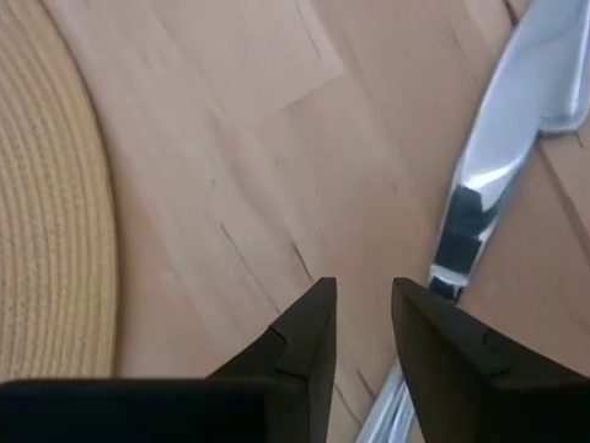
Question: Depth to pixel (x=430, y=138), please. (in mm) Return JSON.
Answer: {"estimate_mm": 133}

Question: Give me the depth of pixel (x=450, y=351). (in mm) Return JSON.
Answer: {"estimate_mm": 66}

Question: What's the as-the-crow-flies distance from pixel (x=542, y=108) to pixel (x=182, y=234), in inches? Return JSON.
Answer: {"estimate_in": 5.2}

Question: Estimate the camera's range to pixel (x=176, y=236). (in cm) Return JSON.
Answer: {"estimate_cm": 15.3}

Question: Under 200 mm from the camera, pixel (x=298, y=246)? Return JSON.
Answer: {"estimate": true}

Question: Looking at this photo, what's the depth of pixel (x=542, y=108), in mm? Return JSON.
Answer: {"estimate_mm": 124}

